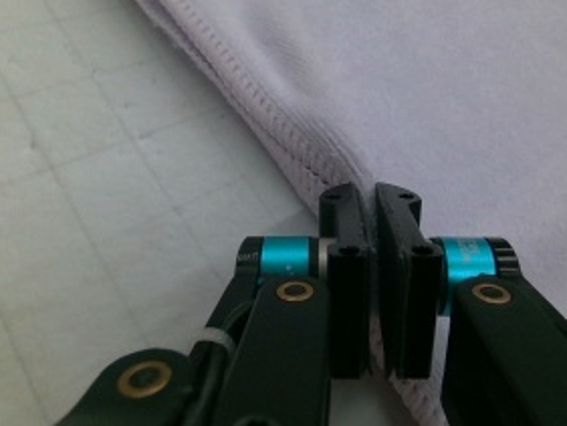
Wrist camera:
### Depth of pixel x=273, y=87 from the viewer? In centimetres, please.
Estimated at 11.1 centimetres.

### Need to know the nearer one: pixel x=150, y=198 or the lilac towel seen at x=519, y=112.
Pixel x=150, y=198 is the nearer one.

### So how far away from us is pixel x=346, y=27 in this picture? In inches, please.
5.8 inches or so.

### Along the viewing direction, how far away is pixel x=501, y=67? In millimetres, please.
160 millimetres from the camera.

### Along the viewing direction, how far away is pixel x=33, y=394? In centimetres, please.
Roughly 8.7 centimetres from the viewpoint.

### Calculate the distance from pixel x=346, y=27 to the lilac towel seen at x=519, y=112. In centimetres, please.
Straight line: 7.0 centimetres.

